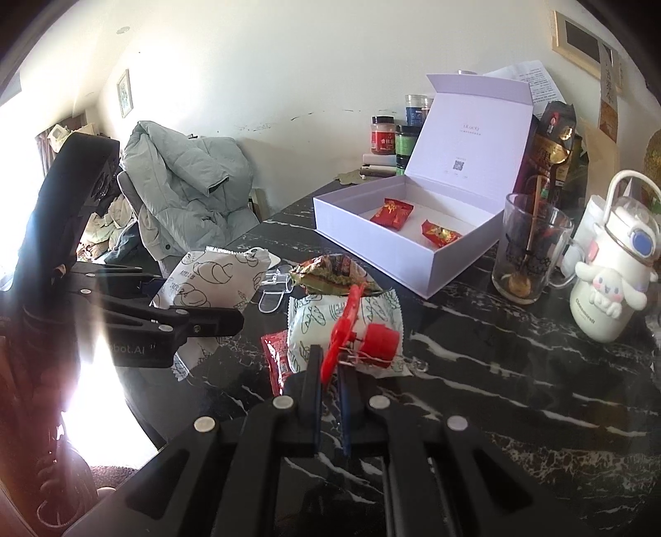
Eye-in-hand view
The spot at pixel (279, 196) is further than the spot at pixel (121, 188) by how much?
About 38.5 cm.

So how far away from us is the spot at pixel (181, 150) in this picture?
About 68.9 cm.

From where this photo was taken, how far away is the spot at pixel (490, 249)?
About 33.2 cm.

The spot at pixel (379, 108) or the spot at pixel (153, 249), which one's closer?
The spot at pixel (379, 108).

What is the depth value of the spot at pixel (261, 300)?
About 28.6 cm.

